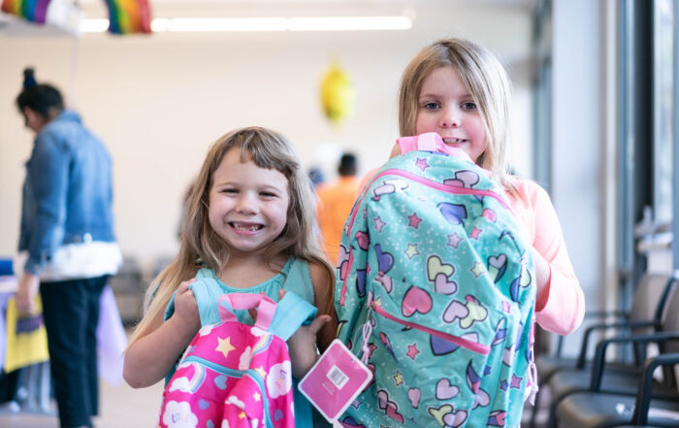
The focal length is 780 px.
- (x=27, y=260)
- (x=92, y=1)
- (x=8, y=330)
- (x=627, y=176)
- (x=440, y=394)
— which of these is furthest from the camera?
(x=92, y=1)

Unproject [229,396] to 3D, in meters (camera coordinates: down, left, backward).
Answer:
(0.28, 0.17, -1.18)

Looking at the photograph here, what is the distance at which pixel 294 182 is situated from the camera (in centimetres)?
143

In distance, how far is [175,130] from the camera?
877 centimetres

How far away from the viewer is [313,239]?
1.46 metres

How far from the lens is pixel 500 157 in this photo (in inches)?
55.0

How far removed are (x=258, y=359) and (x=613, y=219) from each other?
3.89 m

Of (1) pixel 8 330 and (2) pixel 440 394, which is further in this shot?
(1) pixel 8 330

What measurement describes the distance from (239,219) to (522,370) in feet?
1.76

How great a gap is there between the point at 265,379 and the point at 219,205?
0.33 meters

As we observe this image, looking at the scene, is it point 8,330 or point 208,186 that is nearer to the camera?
point 208,186

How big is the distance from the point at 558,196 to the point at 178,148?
16.5 ft

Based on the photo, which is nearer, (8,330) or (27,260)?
(27,260)

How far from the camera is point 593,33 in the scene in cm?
499

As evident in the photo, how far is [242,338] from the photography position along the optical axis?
1258 mm

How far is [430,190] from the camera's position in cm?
118

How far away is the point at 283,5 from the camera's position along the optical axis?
25.6 ft

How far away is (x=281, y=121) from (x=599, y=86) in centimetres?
442

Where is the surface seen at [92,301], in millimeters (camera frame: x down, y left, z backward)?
(389, 1101, -3461)

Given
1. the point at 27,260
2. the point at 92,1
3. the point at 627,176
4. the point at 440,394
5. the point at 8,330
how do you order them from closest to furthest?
the point at 440,394 → the point at 27,260 → the point at 8,330 → the point at 627,176 → the point at 92,1

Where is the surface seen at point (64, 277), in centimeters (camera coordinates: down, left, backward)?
(26, 115, -324)

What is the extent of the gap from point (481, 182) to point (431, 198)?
0.08m

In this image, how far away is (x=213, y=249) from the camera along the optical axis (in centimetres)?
143
